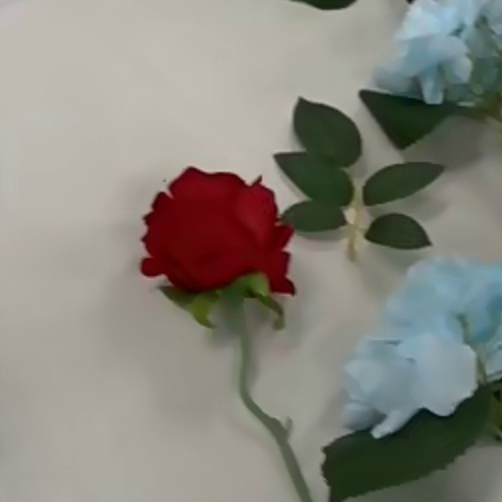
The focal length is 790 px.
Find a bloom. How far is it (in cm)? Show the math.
Pixel: (199, 235)
Edge pixels: (147, 228), (291, 232)
Span in the image = √((291 - 147)² + (232 - 228)²) = 144 px
Real span ≈ 7.8 cm
Distance = focal length × real span / span in the image = 790 × 7.8 / 144 = 42.8 cm
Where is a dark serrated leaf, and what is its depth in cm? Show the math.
Pixel: (353, 465)
Edge pixels: (325, 476), (488, 420)
Span in the image = √((488 - 325)² + (476 - 420)²) = 172 px
Real span ≈ 8.3 cm
Distance = focal length × real span / span in the image = 790 × 8.3 / 172 = 38.1 cm
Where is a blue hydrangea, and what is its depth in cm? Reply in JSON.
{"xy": [443, 331], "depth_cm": 41.4}
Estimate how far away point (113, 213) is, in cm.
46.8
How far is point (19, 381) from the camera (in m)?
0.390
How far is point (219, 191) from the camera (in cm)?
42.0
